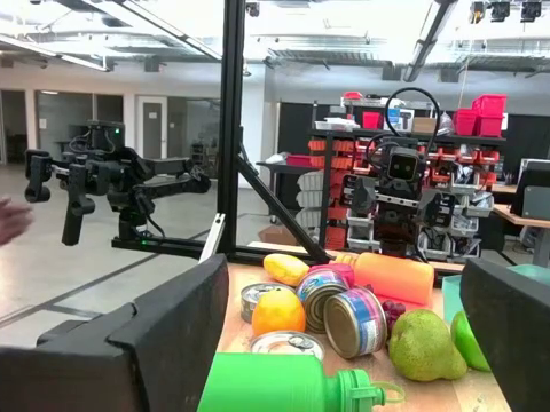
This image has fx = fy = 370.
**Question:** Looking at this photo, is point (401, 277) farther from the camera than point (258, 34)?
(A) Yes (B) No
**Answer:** B

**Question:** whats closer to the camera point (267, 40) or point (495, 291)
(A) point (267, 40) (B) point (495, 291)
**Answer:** B

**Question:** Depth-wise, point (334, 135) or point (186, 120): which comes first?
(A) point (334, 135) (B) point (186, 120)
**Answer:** A

